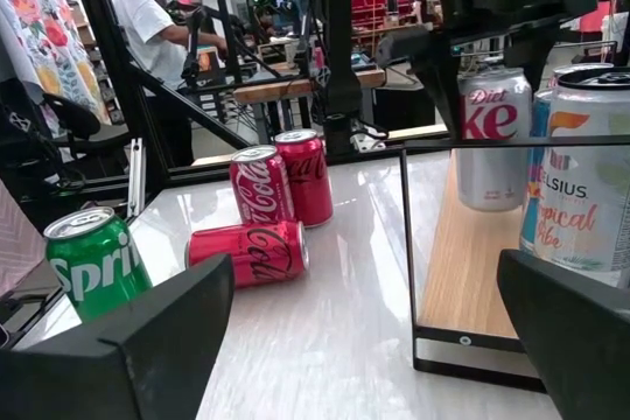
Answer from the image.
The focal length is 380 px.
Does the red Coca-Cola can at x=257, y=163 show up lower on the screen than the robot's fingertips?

No.

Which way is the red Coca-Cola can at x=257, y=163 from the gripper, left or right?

I'm going with left.

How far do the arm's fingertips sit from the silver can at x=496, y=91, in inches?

That's about 10.5 in.

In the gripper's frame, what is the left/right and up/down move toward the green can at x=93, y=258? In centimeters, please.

It's 20.5 cm left and 9.0 cm down.

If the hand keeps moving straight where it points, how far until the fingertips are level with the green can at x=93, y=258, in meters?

0.183 m along the approach axis.

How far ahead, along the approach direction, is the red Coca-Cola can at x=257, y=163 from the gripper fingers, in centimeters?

About 31.3 cm, forward only.

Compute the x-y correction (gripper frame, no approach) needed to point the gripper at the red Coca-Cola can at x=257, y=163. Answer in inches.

It's 3.5 in left and 1.7 in down.

